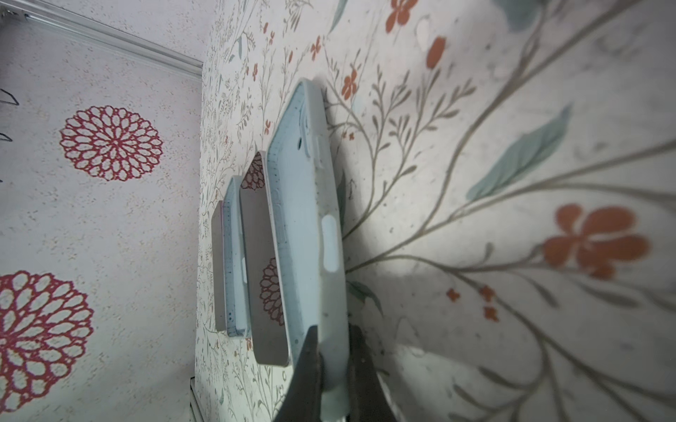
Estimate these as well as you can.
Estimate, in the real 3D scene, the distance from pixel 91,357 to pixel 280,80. Somewhere around 60.4 cm.
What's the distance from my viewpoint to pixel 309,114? Roughly 12.1 cm from the viewpoint.
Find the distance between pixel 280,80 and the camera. Somewhere near 19.2 cm.
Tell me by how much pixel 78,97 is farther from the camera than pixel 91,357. Pixel 78,97 is farther by 7.5 cm.
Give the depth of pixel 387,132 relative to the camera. Looks like 9.7 cm.
